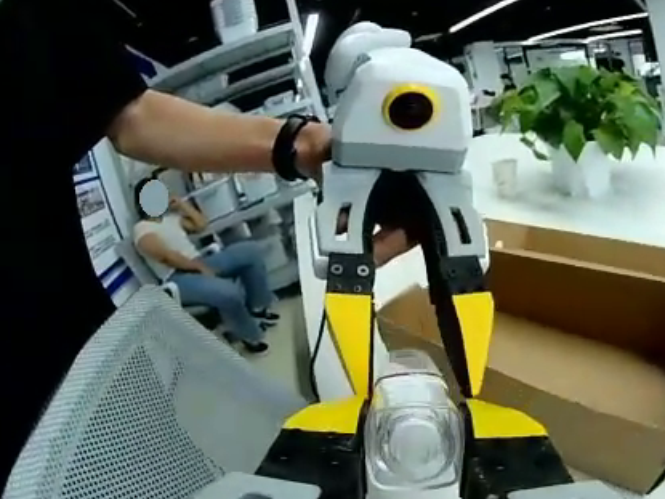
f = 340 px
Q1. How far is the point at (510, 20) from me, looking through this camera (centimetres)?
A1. Roughly 433.4 cm from the viewpoint.

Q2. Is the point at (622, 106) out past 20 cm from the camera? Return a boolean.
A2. True

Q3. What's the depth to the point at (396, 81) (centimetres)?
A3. Roughly 14.9 cm.

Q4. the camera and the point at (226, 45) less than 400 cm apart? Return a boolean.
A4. True

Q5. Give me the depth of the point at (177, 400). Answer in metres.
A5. Around 0.243 m.

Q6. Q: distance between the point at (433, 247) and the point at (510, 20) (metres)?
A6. Estimated: 6.470 m.

